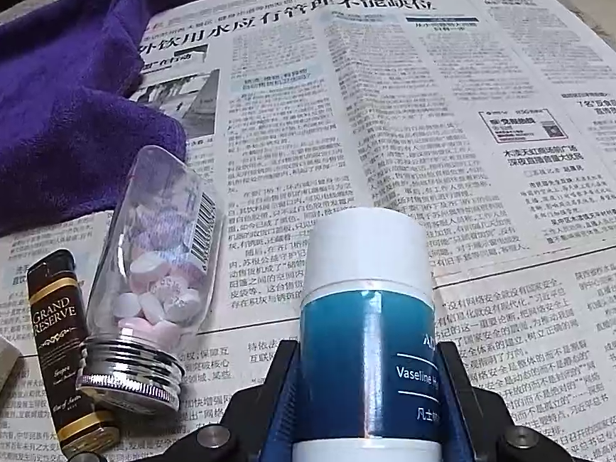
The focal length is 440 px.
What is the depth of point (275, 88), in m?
0.21
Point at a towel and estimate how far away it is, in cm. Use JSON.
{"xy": [56, 125], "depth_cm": 14.1}
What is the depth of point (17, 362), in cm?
12.3
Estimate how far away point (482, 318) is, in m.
0.13
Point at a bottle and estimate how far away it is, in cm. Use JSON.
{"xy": [367, 401], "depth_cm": 8.5}
